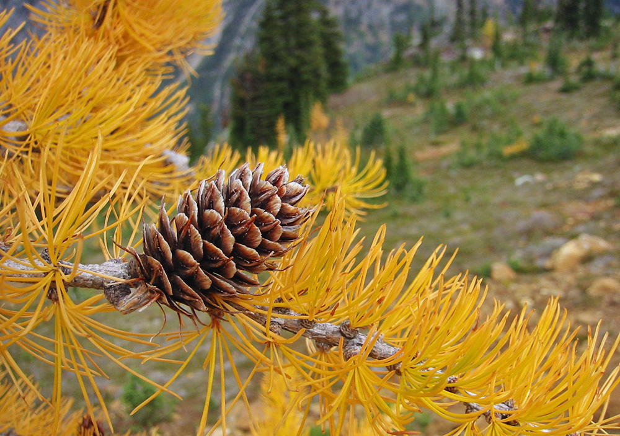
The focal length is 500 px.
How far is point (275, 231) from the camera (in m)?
0.11
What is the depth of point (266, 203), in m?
0.11
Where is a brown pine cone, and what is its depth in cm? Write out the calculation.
Pixel: (221, 237)
Endpoints: (126, 310), (302, 180)
Span in pixels = sqrt((302 - 126)^2 + (310 - 180)^2) = 219 px
Actual span: about 4.7 cm
Depth = focal length * actual span / span in pixels = 500 * 4.7 / 219 = 10.7 cm
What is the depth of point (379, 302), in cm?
10.9
